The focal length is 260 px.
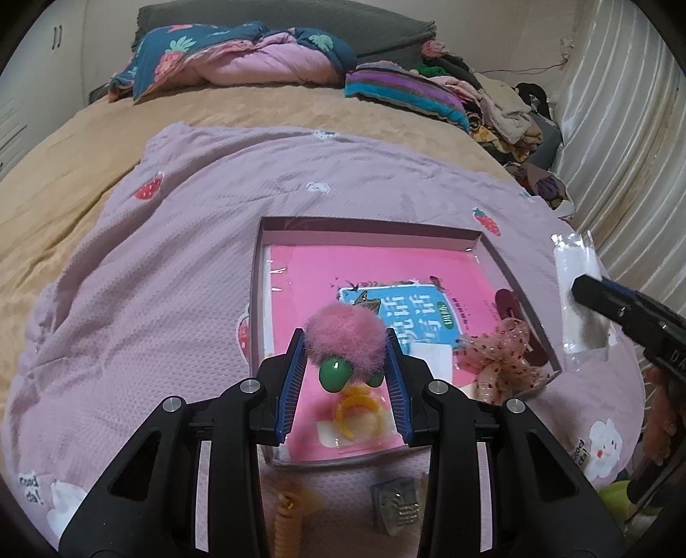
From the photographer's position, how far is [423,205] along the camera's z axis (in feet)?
1.32

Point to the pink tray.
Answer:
(512, 275)

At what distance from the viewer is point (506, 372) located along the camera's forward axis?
20.8 centimetres

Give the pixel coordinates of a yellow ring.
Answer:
(358, 414)

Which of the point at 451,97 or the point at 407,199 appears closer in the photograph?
the point at 407,199

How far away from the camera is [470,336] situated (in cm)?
23.6

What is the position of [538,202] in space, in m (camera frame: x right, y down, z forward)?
(0.590, -0.213, 0.611)

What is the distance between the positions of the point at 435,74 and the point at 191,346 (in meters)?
1.85

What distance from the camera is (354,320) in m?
0.10

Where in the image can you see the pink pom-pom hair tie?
(345, 341)

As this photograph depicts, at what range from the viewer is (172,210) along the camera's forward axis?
0.27 meters

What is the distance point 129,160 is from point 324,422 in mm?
558

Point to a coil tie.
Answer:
(287, 515)

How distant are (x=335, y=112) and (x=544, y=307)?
0.74 meters

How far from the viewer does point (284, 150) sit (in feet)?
1.37

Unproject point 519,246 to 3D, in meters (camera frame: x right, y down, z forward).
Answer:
(0.328, -0.051, 0.406)

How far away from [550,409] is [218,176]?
53.6cm

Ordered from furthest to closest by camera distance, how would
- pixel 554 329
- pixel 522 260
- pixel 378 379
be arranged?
pixel 522 260
pixel 554 329
pixel 378 379

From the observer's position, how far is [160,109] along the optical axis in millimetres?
594

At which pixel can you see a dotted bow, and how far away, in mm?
(500,359), 217 mm

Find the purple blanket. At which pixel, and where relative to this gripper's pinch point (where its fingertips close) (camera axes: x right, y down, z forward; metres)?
(172,279), offset (-0.162, -0.029, 0.084)

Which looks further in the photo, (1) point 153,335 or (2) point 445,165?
(2) point 445,165

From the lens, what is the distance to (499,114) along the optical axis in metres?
1.24
